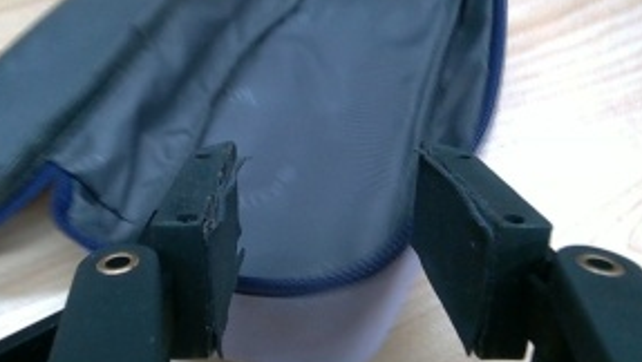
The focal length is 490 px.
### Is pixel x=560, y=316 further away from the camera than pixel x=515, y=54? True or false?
False

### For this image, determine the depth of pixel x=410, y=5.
About 9.6 inches

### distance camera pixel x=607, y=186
About 7.7 inches

